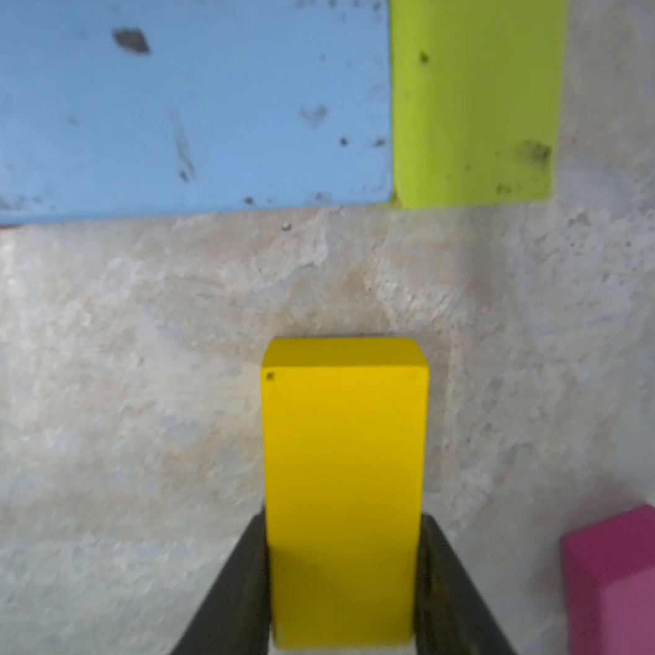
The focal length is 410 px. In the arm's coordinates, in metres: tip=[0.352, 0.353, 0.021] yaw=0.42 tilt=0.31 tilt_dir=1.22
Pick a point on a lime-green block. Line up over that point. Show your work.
Lime-green block: pixel (475, 67)
Spot straight below the gripper: (353, 538)
Error right in the picture ≈ 0.019 m
Error up in the picture ≈ 0.091 m
Picture right, in the arm's axes = (cos(yaw), sin(yaw)) = (cos(0.42), sin(0.42)) = (0.913, 0.408)
Picture up, in the arm's axes = (-sin(yaw), cos(yaw)) = (-0.408, 0.913)
Move = error right × picture right + error up × picture up = 0.019 × (0.913, 0.408) + 0.091 × (-0.408, 0.913) = (-0.020, 0.091) m
Target = tip + move = (0.352, 0.353) + (-0.020, 0.091) = (0.332, 0.444) m
Distance to move = √((-0.020)² + 0.091²) = 0.093 m
Lined up to begin with (within 0.02 m)? 0.093 ≥ 0.02, so no
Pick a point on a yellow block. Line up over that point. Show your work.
Yellow block: pixel (345, 443)
Spot straight below the gripper: (353, 538)
Error right in the picture ≈ -0.004 m
Error up in the picture ≈ 0.029 m
Picture right, in the arm's axes = (cos(yaw), sin(yaw)) = (cos(0.42), sin(0.42)) = (0.913, 0.408)
Picture up, in the arm's axes = (-sin(yaw), cos(yaw)) = (-0.408, 0.913)
Move = error right × picture right + error up × picture up = -0.004 × (0.913, 0.408) + 0.029 × (-0.408, 0.913) = (-0.015, 0.025) m
Target = tip + move = (0.352, 0.353) + (-0.015, 0.025) = (0.337, 0.378) m
Distance to move = √((-0.015)² + 0.025²) = 0.029 m
Lined up to begin with (within 0.02 m)? 0.029 ≥ 0.02, so no
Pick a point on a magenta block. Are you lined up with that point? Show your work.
Magenta block: pixel (629, 591)
Spot straight below the gripper: (353, 538)
Error right in the picture ≈ 0.069 m
Error up in the picture ≈ -0.018 m
Picture right, in the arm's axes = (cos(yaw), sin(yaw)) = (cos(0.42), sin(0.42)) = (0.913, 0.408)
Picture up, in the arm's axes = (-sin(yaw), cos(yaw)) = (-0.408, 0.913)
Move = error right × picture right + error up × picture up = 0.069 × (0.913, 0.408) + (-0.018) × (-0.408, 0.913) = (0.070, 0.012) m
Target = tip + move = (0.352, 0.353) + (0.070, 0.012) = (0.422, 0.365) m
Distance to move = √(0.070² + 0.012²) = 0.071 m
Lined up (within 0.02 m)? 0.071 ≥ 0.02, so no
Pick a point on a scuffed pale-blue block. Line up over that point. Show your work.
Scuffed pale-blue block: pixel (169, 105)
Spot straight below the gripper: (353, 538)
Error right in the picture ≈ -0.031 m
Error up in the picture ≈ 0.084 m
Picture right, in the arm's axes = (cos(yaw), sin(yaw)) = (cos(0.42), sin(0.42)) = (0.913, 0.408)
Picture up, in the arm's axes = (-sin(yaw), cos(yaw)) = (-0.408, 0.913)
Move = error right × picture right + error up × picture up = -0.031 × (0.913, 0.408) + 0.084 × (-0.408, 0.913) = (-0.063, 0.064) m
Target = tip + move = (0.352, 0.353) + (-0.063, 0.064) = (0.289, 0.417) m
Distance to move = √((-0.063)² + 0.064²) = 0.090 m
Lined up to begin with (within 0.02 m)? 0.090 ≥ 0.02, so no
